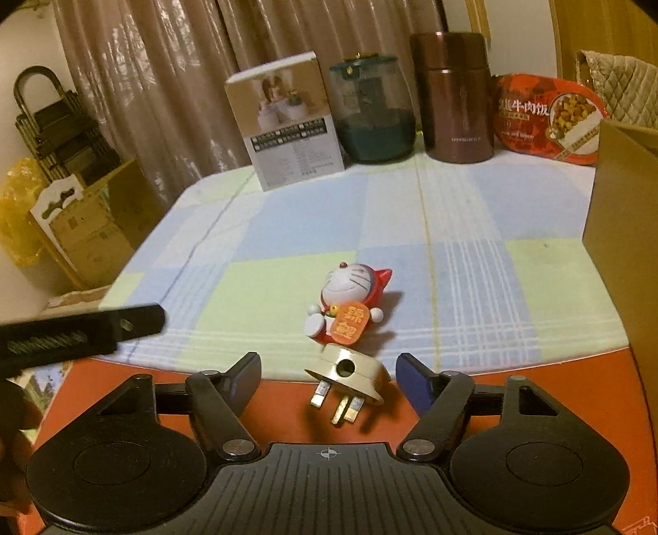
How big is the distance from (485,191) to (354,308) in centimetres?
24.4

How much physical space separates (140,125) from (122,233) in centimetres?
80.9

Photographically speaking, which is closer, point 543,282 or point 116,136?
point 543,282

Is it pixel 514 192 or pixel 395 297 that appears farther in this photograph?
pixel 514 192

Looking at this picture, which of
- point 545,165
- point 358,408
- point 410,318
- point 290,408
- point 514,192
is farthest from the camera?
point 545,165

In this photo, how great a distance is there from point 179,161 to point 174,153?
0.06 metres

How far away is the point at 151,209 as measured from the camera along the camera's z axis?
1.01 metres

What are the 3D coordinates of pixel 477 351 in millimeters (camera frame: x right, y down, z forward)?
(103, 45, 190)

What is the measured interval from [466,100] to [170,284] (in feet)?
1.46

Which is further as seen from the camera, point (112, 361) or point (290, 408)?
point (112, 361)

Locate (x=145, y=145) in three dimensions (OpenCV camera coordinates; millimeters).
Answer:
(-975, -747, 1322)

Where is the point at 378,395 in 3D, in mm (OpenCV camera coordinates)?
(27, 58, 153)

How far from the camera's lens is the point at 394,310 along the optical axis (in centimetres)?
23.6

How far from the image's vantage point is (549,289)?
8.07 inches

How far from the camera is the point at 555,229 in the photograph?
24.8 cm

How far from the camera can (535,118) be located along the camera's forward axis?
329 mm

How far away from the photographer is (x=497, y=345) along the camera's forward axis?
0.618 feet

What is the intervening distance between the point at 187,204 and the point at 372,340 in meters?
0.45

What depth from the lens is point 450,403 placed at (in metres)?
0.08

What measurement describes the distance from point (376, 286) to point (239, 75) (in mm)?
369

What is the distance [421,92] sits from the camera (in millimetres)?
356

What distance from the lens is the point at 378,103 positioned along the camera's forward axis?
368 millimetres

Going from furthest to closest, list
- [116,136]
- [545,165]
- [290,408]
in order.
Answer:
[116,136], [545,165], [290,408]
